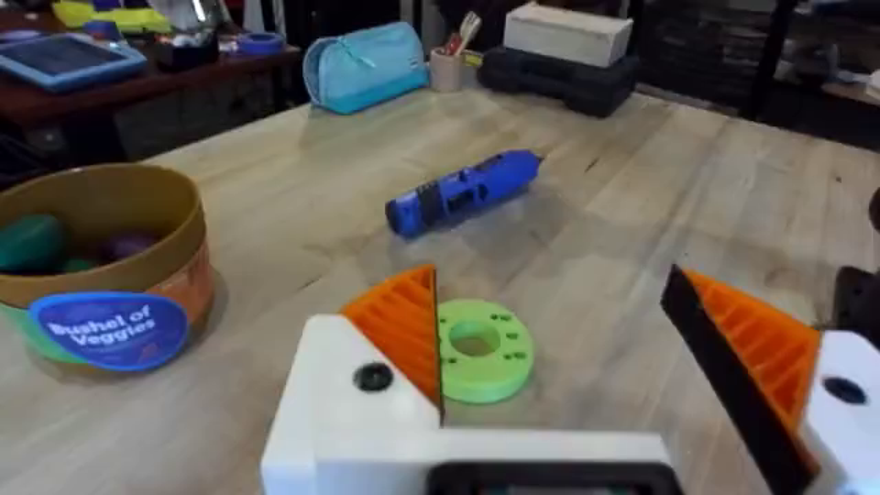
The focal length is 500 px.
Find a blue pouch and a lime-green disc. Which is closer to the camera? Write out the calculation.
Blue pouch: pixel (365, 66), depth ≈ 76.6 cm
Lime-green disc: pixel (487, 345), depth ≈ 39.3 cm
Depths: 39.3 < 76.6
Closer to the camera: lime-green disc
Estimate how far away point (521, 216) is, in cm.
55.4
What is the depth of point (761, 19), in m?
1.551
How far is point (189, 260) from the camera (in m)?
0.343
